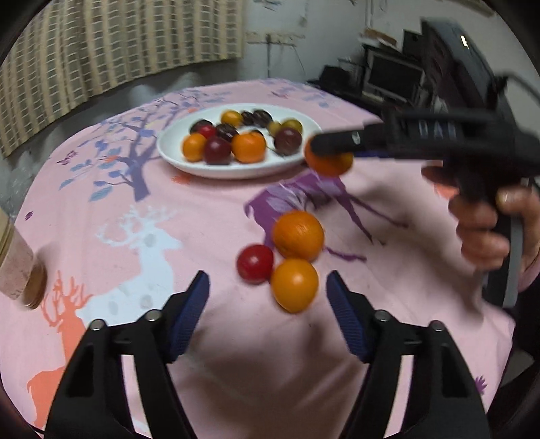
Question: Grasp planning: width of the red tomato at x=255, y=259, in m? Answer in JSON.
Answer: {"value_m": 0.03}

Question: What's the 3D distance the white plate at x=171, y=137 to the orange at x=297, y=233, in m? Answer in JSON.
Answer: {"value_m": 0.27}

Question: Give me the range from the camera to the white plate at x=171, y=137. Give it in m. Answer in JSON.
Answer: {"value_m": 0.30}

